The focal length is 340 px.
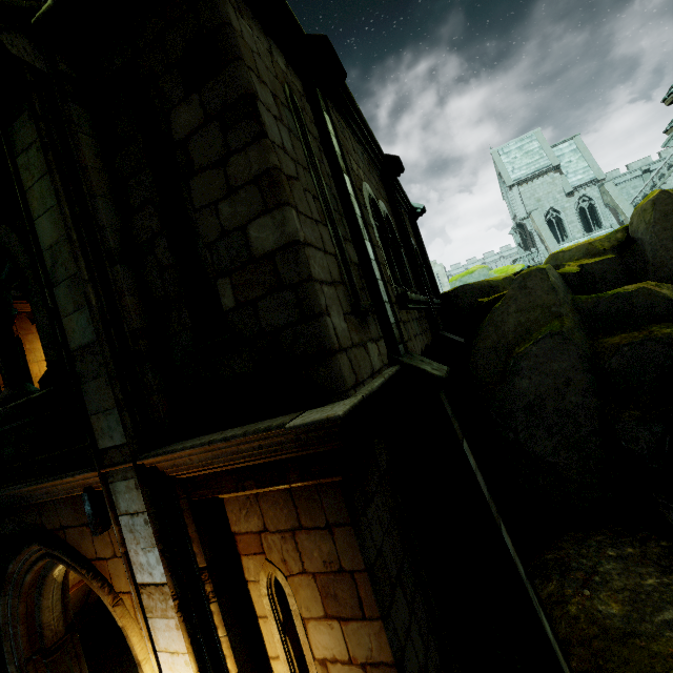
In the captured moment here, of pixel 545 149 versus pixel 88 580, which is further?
pixel 545 149

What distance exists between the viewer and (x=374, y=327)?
3.94m

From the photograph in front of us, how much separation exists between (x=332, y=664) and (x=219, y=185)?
4.25 m

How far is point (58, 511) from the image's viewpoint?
12.5 ft

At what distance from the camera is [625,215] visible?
3322 centimetres

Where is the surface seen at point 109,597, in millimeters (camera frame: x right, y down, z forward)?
(-2344, 2703, 3480)

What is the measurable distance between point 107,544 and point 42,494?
99 cm

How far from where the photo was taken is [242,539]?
10.4 feet

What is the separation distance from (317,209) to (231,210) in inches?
34.4

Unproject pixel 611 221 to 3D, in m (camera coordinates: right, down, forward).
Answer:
(29.67, -12.43, 36.31)

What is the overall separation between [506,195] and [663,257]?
3903 centimetres

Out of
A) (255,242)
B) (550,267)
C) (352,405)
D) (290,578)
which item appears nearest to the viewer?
(352,405)

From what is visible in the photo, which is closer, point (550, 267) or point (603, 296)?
point (603, 296)

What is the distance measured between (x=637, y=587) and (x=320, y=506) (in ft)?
21.1

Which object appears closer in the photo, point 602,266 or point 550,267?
point 550,267

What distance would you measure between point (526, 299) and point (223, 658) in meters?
9.40

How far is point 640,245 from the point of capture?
9.93m

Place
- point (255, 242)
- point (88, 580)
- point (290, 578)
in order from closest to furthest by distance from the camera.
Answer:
point (255, 242) → point (290, 578) → point (88, 580)

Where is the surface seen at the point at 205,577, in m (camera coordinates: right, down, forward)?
(-1.19, 2.19, 3.05)

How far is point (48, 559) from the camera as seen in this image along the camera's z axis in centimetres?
399

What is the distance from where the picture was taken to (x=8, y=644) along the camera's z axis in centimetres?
435

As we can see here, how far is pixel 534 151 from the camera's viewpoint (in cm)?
3916

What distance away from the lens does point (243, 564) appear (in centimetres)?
321
